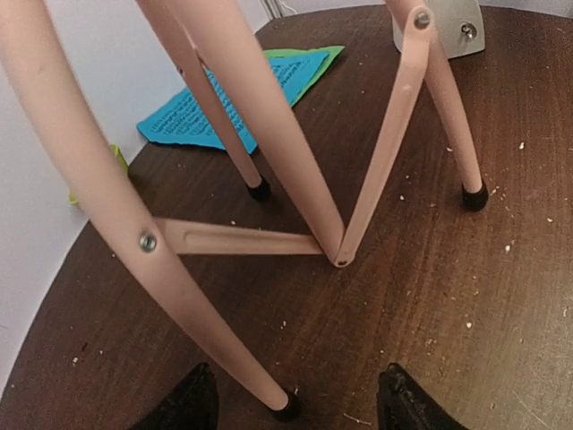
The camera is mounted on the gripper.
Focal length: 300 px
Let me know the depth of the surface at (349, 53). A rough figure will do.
15 inches
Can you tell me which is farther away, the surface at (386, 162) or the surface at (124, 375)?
The surface at (124, 375)
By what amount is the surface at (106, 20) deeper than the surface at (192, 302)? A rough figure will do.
11 inches
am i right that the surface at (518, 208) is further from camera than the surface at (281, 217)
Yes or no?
No
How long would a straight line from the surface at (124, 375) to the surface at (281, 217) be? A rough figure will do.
8 inches
